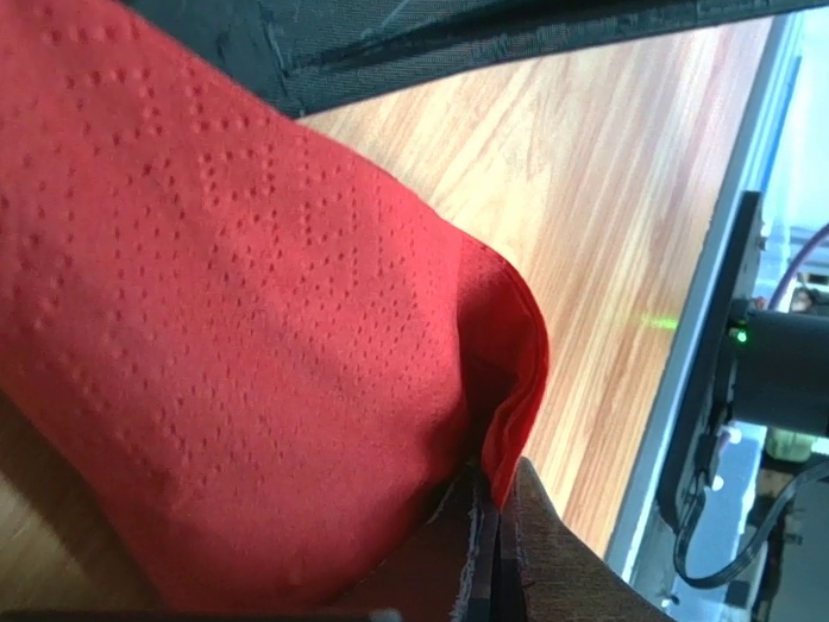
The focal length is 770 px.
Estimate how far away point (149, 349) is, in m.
0.066
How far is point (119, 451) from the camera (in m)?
0.070
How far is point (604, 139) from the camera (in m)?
0.206
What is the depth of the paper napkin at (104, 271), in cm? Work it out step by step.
Real size ≈ 3.3 cm
Edge pixels: (18, 406), (228, 80)
Size in pixels = sqrt((228 - 18)^2 + (406 - 80)^2) = 388 px
Depth = focal length * real size / size in pixels = 770 * 3.3 / 388 = 6.5 cm
